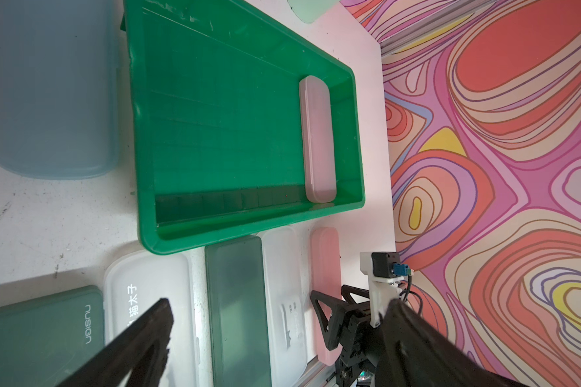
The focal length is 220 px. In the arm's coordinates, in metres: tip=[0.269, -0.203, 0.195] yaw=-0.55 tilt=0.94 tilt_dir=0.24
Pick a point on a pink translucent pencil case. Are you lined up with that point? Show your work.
Pink translucent pencil case: at (325, 244)
Where the gripper would land if lowered straight down: (160, 262)
Gap right in the picture ≈ 0.276 m
Gap up in the picture ≈ -0.003 m
Picture right, in the arm's axes = (cos(yaw), sin(yaw)) = (cos(-0.55), sin(-0.55)) = (0.853, -0.523)
Picture up, in the arm's axes = (-sin(yaw), cos(yaw)) = (0.523, 0.853)
Move = gap right × picture right + gap up × picture up = 0.276 × (0.853, -0.523) + (-0.003) × (0.523, 0.853) = (0.234, -0.147) m
Goal = tip + move = (0.269, -0.203) + (0.234, -0.147) = (0.503, -0.350) m
Length of the move = √(0.234² + (-0.147)²) = 0.276 m
Lined up (within 0.02 m)? 0.276 ≥ 0.02, so no
